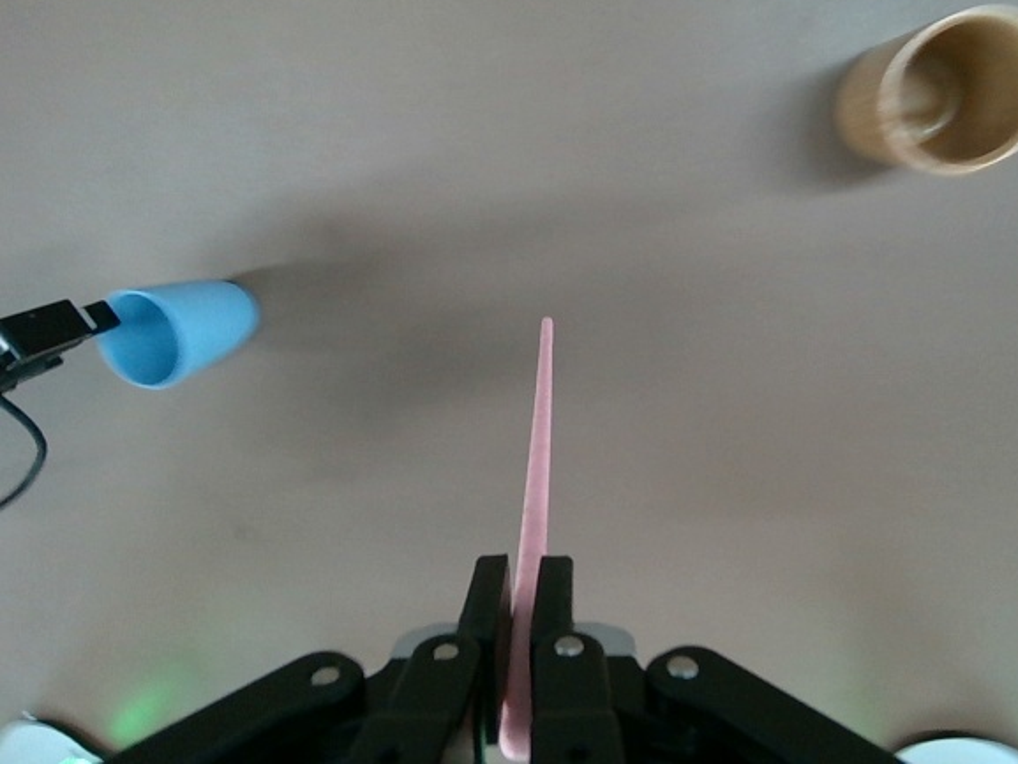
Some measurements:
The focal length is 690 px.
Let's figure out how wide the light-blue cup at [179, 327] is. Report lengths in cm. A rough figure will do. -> 7
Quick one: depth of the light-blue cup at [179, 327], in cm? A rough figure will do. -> 50
